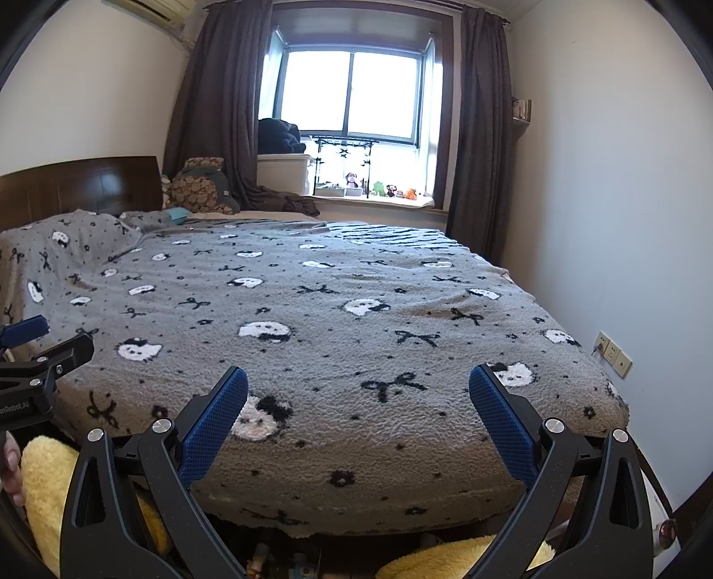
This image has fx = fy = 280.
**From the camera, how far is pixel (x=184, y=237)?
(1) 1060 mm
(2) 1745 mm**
1

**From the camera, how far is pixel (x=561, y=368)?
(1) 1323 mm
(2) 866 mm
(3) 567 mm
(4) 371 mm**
4

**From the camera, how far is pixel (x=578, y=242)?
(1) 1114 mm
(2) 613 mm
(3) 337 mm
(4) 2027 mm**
1

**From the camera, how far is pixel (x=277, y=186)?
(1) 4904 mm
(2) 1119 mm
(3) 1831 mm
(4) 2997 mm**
3

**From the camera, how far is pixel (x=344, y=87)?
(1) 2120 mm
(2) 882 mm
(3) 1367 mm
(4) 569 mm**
1

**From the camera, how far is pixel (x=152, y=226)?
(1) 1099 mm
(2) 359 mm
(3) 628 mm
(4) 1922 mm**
1

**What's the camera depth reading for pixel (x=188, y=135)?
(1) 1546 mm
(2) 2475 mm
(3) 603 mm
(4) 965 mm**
1

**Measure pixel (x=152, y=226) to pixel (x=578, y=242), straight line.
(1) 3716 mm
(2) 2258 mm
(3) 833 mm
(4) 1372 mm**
2

